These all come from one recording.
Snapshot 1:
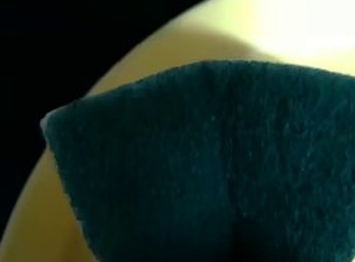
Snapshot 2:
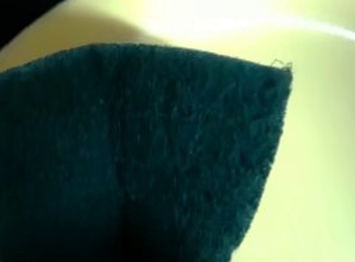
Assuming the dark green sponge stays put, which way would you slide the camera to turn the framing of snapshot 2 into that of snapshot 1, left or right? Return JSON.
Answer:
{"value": "left"}
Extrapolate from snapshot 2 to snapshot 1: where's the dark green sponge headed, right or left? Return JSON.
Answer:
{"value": "right"}
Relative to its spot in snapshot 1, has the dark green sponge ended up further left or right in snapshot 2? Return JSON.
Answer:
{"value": "left"}
